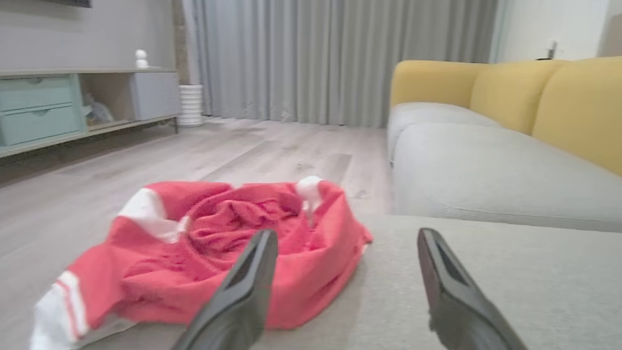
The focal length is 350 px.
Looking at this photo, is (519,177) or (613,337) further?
(519,177)

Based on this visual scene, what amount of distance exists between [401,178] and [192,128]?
103.81 inches

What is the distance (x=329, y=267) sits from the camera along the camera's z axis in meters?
0.268

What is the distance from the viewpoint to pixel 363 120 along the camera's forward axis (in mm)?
3838

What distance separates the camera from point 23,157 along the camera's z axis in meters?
2.214

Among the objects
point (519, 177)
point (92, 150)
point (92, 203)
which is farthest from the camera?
point (92, 150)

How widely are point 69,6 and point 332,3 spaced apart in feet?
7.287

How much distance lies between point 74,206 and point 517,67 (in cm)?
225.6

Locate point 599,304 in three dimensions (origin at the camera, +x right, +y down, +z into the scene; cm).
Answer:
(25.5, 11.3, 26.9)

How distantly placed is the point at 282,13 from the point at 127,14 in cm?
143.7

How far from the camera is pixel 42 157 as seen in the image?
2.234m

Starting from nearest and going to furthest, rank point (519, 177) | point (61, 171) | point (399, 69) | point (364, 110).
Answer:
1. point (519, 177)
2. point (61, 171)
3. point (399, 69)
4. point (364, 110)

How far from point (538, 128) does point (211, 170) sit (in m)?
1.683

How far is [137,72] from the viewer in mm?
2546

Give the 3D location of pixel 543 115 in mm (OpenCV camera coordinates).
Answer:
(1014, -267, 1455)

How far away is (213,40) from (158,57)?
0.779 meters

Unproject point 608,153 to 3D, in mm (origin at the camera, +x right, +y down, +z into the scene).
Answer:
(899, -72, 967)

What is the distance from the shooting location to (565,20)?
1.953m

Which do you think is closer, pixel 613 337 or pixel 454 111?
pixel 613 337

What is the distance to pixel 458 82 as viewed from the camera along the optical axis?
272.1cm

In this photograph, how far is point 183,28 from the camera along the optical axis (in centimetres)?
328.5

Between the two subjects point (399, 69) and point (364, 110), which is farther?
point (364, 110)

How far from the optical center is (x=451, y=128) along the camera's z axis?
1.382 meters
